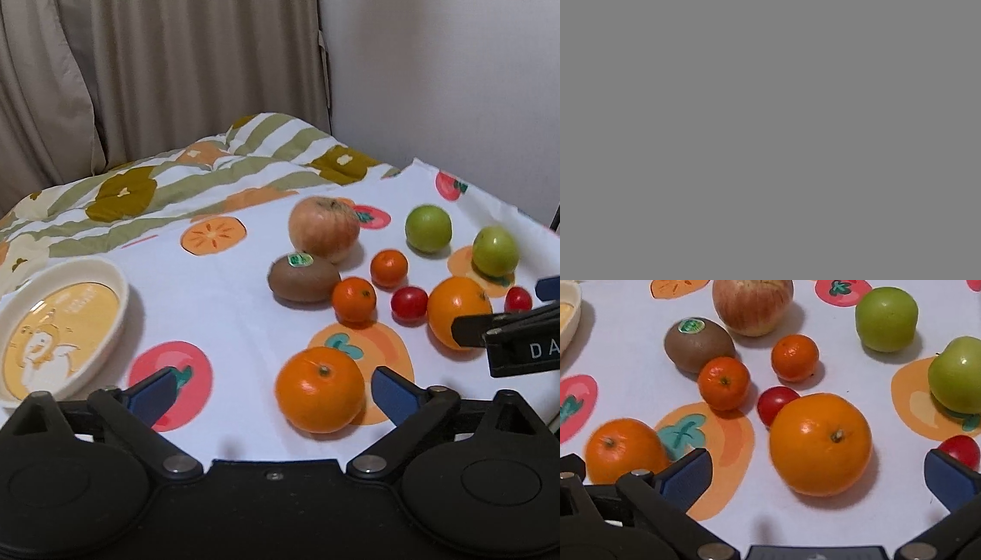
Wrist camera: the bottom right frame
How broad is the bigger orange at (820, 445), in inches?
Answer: About 2.3 in.
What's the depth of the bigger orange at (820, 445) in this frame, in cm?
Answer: About 18.0 cm.
